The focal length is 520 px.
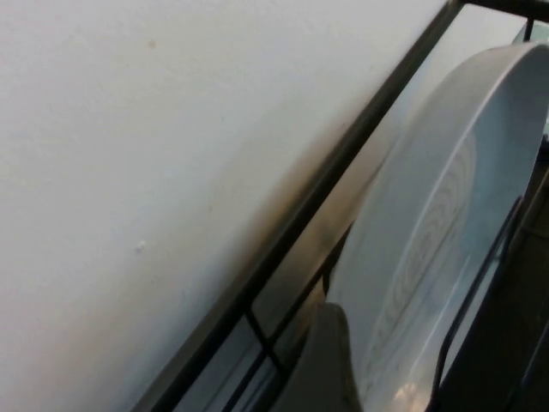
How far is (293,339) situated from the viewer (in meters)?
0.229

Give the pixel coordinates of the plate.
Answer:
[445,223]

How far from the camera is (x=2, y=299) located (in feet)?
0.354

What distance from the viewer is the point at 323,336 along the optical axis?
0.095 meters

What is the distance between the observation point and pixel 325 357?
8.8 cm
